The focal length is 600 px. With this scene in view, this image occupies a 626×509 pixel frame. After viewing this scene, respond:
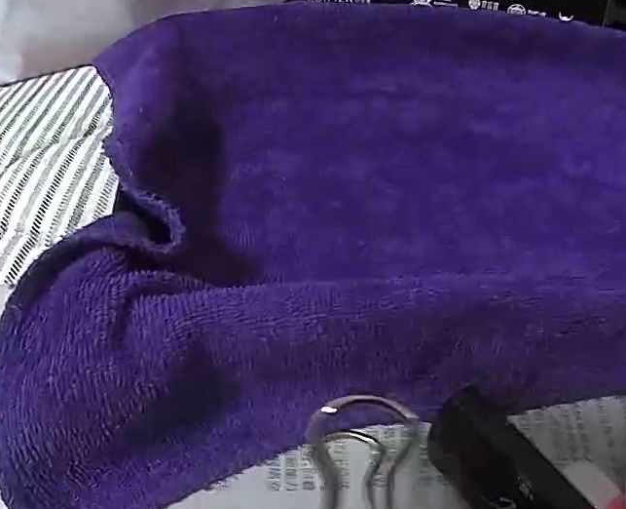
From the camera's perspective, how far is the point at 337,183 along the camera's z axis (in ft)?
0.692

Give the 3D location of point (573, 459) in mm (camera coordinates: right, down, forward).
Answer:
(66, 49, 133)

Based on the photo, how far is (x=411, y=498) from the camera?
125 millimetres

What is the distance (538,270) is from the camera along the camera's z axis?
7.05 inches

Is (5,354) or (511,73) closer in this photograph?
(5,354)

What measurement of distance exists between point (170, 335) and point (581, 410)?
10.7cm

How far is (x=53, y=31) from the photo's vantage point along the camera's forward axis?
11.54 inches

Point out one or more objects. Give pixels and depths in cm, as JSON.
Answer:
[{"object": "purple towel", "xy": [432, 195], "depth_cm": 20.7}]

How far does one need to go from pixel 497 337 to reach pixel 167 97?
149 mm

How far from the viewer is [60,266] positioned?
12.3 cm

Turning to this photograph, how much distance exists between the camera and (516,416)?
0.143 metres

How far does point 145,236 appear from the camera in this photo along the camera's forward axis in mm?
138

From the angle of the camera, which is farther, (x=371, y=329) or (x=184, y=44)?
(x=184, y=44)

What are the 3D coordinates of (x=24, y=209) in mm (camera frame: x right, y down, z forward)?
(-112, -23, 216)

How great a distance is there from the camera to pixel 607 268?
18.2cm

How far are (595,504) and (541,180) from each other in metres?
0.138

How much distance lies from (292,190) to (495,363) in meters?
0.102

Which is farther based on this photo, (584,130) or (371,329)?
(584,130)
